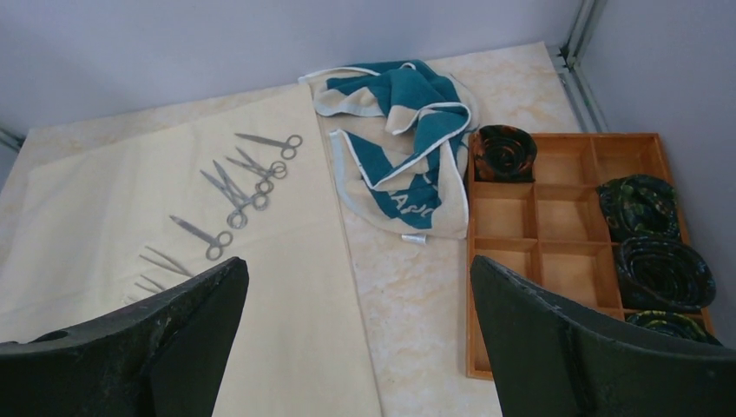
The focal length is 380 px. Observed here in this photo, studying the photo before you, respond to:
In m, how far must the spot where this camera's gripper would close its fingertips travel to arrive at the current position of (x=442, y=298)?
0.399

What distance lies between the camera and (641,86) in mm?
543

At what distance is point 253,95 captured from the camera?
0.762 metres

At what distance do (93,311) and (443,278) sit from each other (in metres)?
0.552

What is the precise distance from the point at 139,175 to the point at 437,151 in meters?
0.561

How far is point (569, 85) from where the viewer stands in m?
0.679

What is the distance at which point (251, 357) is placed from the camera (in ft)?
1.714

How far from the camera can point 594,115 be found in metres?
0.644

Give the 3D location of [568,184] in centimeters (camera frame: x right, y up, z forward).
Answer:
(29.1, 3.8, 54.0)

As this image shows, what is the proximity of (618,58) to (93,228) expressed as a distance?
936 millimetres

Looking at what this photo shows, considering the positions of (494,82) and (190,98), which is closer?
(494,82)

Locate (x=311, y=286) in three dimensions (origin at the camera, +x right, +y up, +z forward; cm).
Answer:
(-8.5, -11.1, 55.6)

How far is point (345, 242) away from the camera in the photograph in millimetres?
579

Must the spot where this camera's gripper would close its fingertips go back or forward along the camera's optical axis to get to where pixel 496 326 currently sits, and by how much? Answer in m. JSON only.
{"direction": "back", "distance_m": 0.029}

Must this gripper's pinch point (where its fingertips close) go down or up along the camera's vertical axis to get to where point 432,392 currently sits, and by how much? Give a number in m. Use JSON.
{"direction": "down", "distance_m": 0.207}

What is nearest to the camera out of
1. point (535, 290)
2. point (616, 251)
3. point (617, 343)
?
point (617, 343)

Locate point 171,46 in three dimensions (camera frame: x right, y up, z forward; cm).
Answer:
(-35.5, 29.7, 67.1)

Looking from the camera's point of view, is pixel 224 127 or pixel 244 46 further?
pixel 224 127

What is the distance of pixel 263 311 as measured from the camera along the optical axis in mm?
550

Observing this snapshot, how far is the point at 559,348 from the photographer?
0.082 meters

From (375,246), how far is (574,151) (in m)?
0.328

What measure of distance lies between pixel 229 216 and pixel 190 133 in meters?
0.225

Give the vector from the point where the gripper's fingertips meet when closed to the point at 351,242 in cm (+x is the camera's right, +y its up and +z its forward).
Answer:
(-2.3, -2.8, 43.0)

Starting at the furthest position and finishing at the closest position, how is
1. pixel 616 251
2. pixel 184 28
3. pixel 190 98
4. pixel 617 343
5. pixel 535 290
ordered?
pixel 190 98, pixel 184 28, pixel 616 251, pixel 535 290, pixel 617 343

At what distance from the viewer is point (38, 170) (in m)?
0.756

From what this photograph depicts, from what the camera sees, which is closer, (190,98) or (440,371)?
(440,371)
